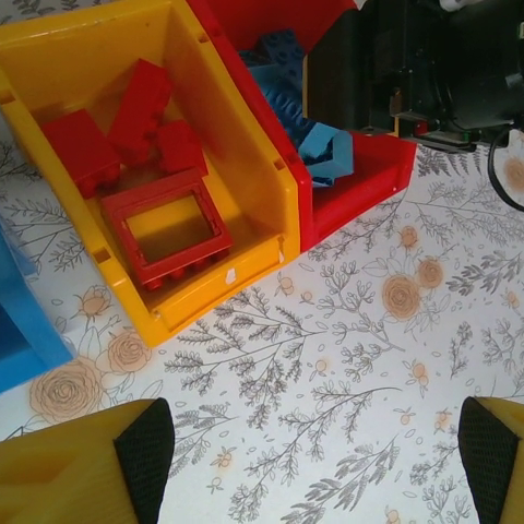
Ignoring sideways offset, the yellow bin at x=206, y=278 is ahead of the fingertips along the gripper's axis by 0.16 metres.
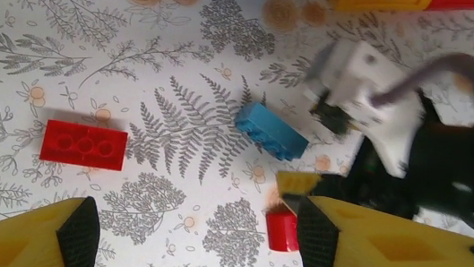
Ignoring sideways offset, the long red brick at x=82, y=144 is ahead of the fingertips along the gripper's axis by 0.16 metres.
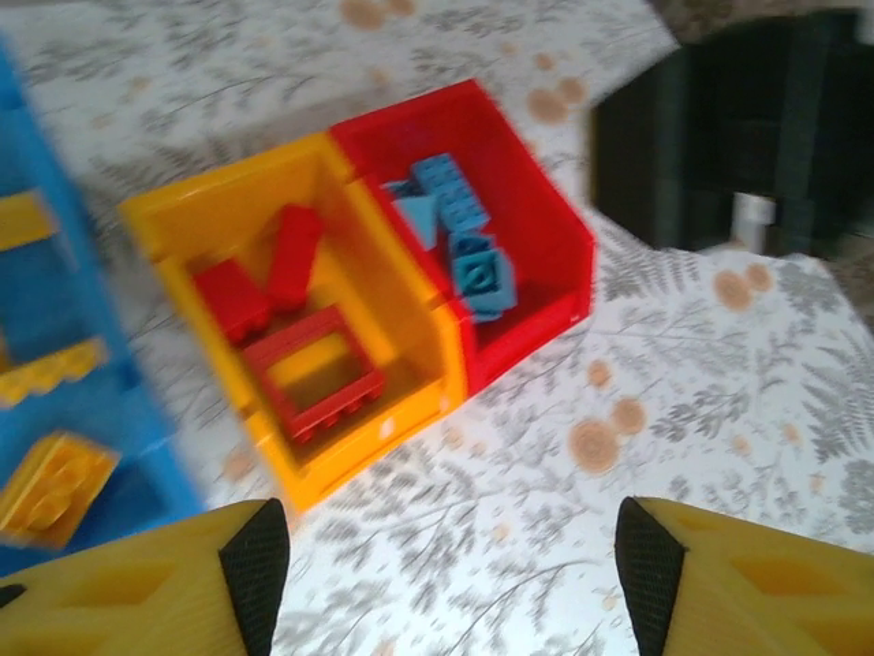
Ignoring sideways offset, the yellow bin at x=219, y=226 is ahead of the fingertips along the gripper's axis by 0.24 metres.
